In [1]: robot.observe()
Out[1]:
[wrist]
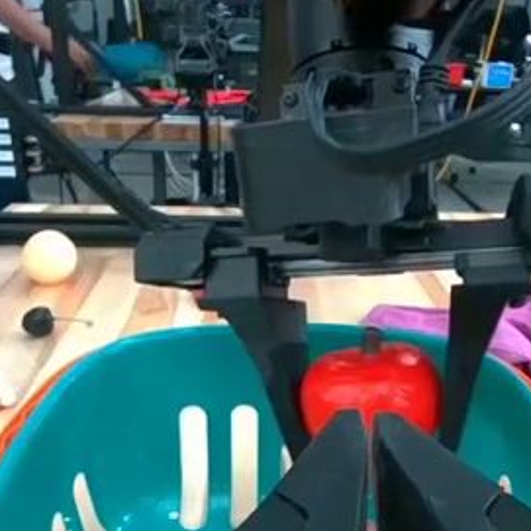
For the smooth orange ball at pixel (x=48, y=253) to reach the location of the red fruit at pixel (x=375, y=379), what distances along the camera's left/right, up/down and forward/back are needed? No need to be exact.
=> 0.28 m right, then 0.09 m down, then 0.38 m back
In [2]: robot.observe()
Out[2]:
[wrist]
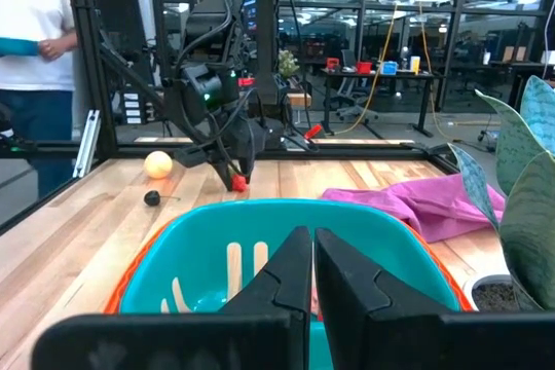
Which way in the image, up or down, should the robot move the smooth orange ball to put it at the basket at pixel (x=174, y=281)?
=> down
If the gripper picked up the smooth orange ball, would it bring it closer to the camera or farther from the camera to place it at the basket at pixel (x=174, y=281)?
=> closer
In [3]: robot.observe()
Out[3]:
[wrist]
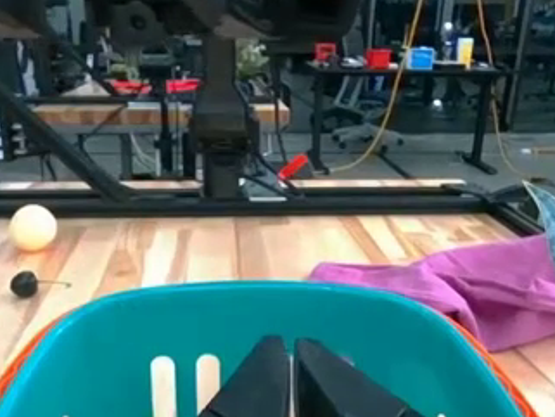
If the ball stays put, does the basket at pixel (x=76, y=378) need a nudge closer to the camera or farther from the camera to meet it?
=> farther
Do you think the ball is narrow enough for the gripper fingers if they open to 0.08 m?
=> yes
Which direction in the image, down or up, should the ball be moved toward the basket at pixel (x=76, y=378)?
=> down
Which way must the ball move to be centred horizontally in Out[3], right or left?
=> right
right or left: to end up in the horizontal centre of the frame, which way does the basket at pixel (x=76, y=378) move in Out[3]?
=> right
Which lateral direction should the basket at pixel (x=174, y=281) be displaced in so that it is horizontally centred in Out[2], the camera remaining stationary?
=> right
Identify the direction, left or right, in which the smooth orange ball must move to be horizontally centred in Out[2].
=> right
